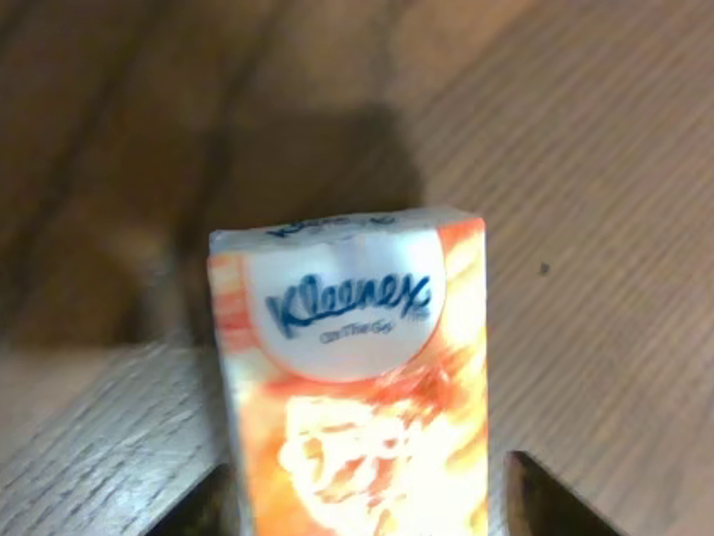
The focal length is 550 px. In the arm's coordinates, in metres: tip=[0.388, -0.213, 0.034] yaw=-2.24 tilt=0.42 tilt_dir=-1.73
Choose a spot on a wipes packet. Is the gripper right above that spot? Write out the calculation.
Wipes packet: pixel (349, 295)
Going straight down, the gripper lands at: (345, 484)
Gap right in the image: about 0.001 m
Gap up in the image: about 0.036 m
Image right, in the arm's axes = (cos(yaw), sin(yaw)) = (cos(-2.24), sin(-2.24)) = (-0.620, -0.784)
Image up, in the arm's axes = (-sin(yaw), cos(yaw)) = (0.784, -0.620)
Move = gap right * image right + gap up * image up = 0.001 * (-0.620, -0.784) + 0.036 * (0.784, -0.620) = (0.028, -0.023) m
Target = tip + move = (0.388, -0.213) + (0.028, -0.023) = (0.416, -0.236) m
Length of the move = sqrt(0.028^2 + (-0.023)^2) = 0.036 m
Lined up (within 0.02 m)? 0.036 >= 0.02, so no
